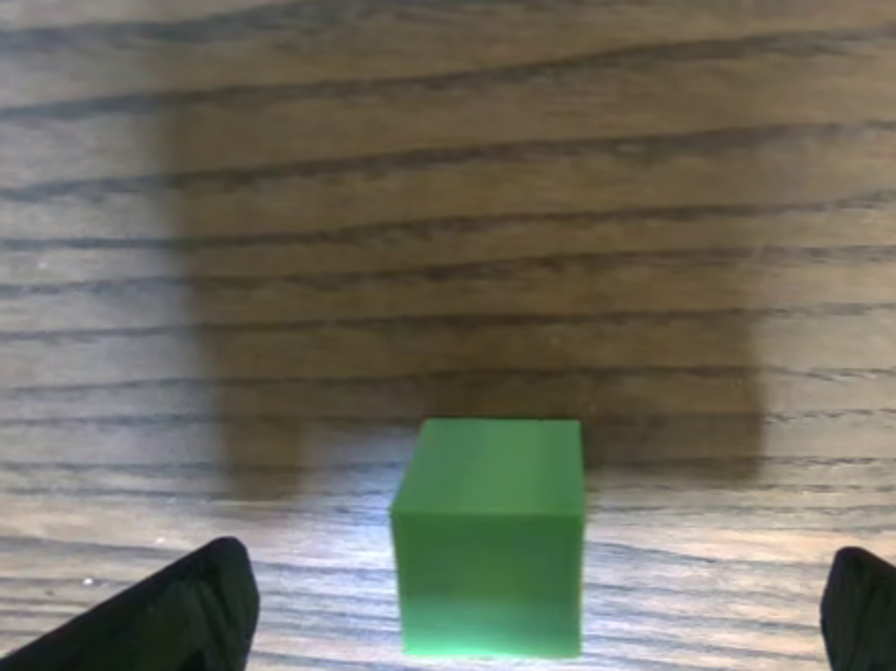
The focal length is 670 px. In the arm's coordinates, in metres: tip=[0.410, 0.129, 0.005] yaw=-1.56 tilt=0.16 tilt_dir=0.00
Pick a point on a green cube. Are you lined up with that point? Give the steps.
Green cube: at (489, 537)
Spot straight below the gripper: (537, 580)
Error right in the image ≈ -0.007 m
Error up in the image ≈ 0.011 m
Image right, in the arm's axes = (cos(yaw), sin(yaw)) = (cos(-1.56), sin(-1.56)) = (0.011, -1.000)
Image up, in the arm's axes = (-sin(yaw), cos(yaw)) = (1.000, 0.011)
Move = error right × image right + error up × image up = -0.007 × (0.011, -1.000) + 0.011 × (1.000, 0.011) = (0.011, 0.007) m
Goal = tip + move = (0.410, 0.129) + (0.011, 0.007) = (0.421, 0.136) m
Length of the move = √(0.011² + 0.007²) = 0.013 m
Lined up (within 0.02 m)? 0.013 < 0.02, so yes
